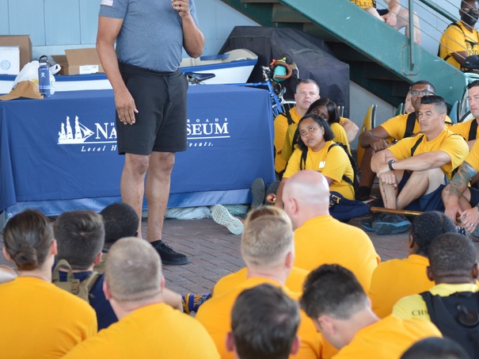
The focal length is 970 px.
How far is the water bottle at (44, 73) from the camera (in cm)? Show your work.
Endpoints: (42, 55), (46, 96)
Physical span: about 36.2 cm
Apparent span = sqrt((46 - 42)^2 + (96 - 55)^2) = 41 px
Depth = focal length * physical span / apparent span = 970 * 36.2 / 41 = 856.4 cm
